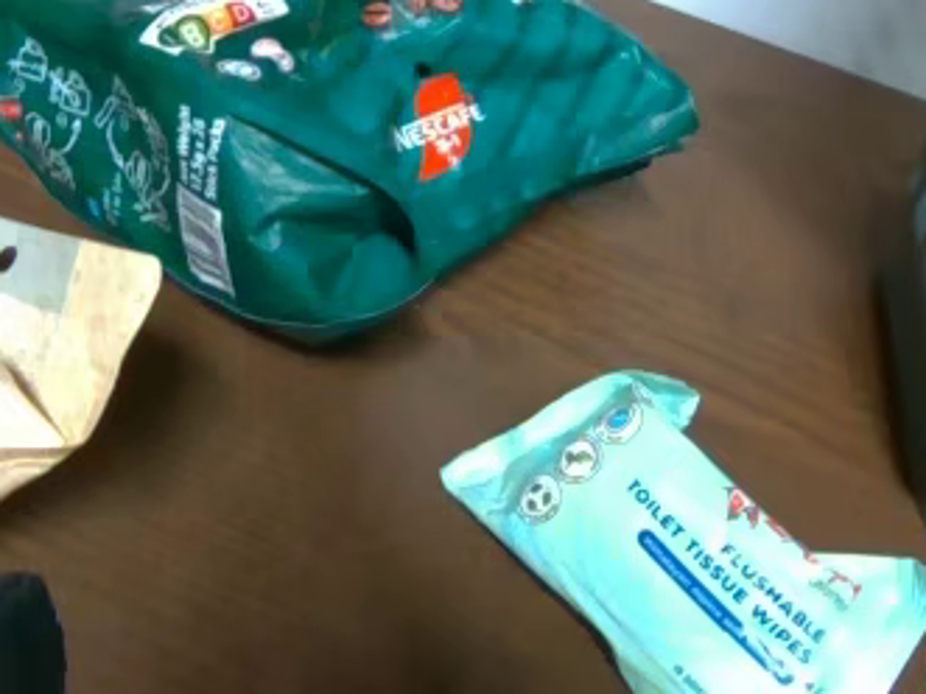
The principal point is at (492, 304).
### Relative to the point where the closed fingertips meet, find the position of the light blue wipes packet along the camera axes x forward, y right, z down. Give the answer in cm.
(12.4, 6.6, 4.6)

